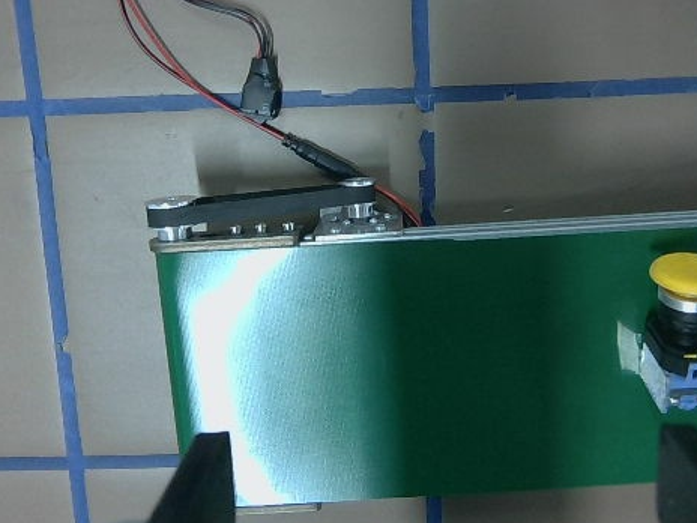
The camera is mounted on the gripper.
Am I, at my fingertips, closer than 38 centimeters to the yellow-capped button at (687, 274)? Yes
